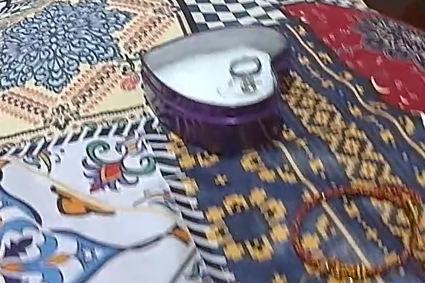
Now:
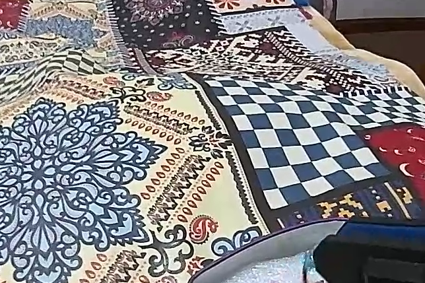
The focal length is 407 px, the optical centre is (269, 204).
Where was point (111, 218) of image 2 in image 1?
[100, 50]
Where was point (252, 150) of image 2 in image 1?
[194, 13]
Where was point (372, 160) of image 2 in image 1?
[281, 16]
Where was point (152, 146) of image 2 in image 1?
[128, 14]
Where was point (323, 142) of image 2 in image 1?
[246, 9]
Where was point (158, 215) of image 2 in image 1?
[129, 45]
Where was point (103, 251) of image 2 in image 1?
[93, 65]
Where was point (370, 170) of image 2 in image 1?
[278, 21]
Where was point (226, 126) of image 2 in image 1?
[178, 2]
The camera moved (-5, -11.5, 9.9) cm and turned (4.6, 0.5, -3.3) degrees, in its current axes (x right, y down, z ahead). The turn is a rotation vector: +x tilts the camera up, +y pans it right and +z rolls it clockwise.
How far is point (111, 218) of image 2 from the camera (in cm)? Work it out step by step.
In image 1: (100, 50)
Lens distortion: too large to triangulate
Depth by eye ≈ 19.8 cm
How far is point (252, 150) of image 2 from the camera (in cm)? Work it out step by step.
In image 1: (194, 13)
Lens distortion: too large to triangulate
Depth by eye ≈ 24.5 cm
